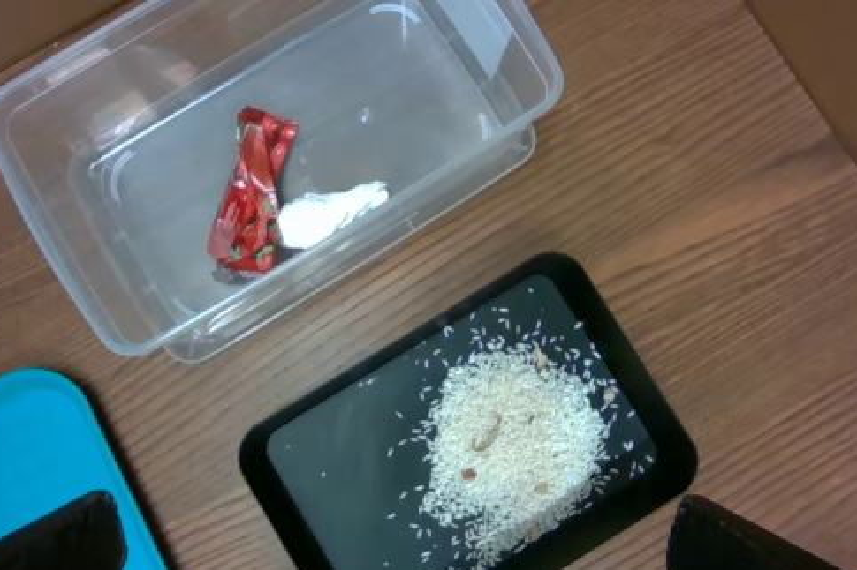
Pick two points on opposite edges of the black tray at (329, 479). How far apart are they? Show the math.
Physical size ≈ 28.4 cm
Opposite edges: (297, 566), (637, 358)
Apparent size = sqrt((637 - 297)^2 + (566 - 358)^2) = 399 px
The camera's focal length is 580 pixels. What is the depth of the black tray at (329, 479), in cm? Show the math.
Distance from the camera = focal length * physical size / apparent size = 580 * 28.4 / 399 = 41.3 cm
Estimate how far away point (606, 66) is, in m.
0.450
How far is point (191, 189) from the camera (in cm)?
43.5
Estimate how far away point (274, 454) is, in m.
0.423
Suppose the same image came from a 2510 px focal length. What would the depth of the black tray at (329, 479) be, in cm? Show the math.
Distance from the camera = focal length * physical size / apparent size = 2510 * 28.4 / 399 = 178.7 cm
